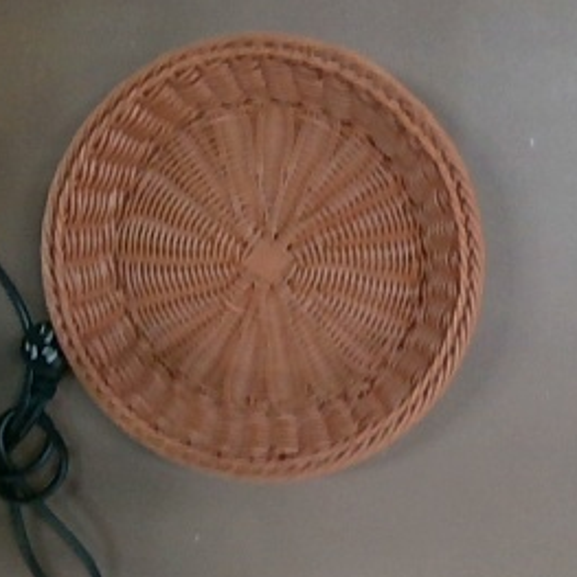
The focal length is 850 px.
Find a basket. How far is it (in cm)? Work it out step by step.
Pixel: (262, 242)
Opposite edges: (262, 36), (262, 479)
Size in the image = 479 - 36 = 443 px
True size ~ 29.0 cm
Depth = focal length * true size / size in the image = 850 * 29.0 / 443 = 55.6 cm
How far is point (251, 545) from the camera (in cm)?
65.4
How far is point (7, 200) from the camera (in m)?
0.611
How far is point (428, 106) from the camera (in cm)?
59.0
